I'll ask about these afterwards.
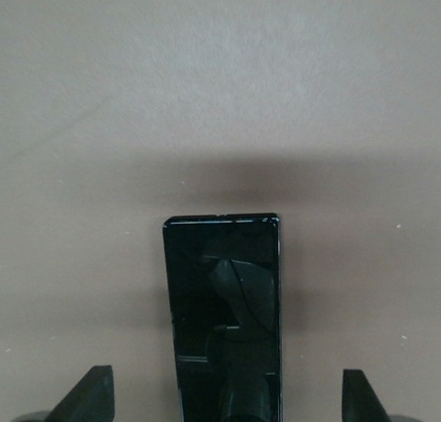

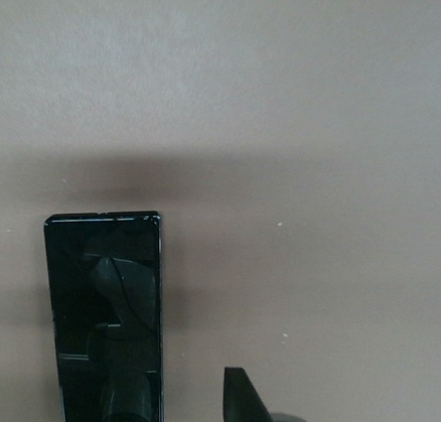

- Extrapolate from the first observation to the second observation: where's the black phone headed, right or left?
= left
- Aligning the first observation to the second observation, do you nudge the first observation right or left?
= left
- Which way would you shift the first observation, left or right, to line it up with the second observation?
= left
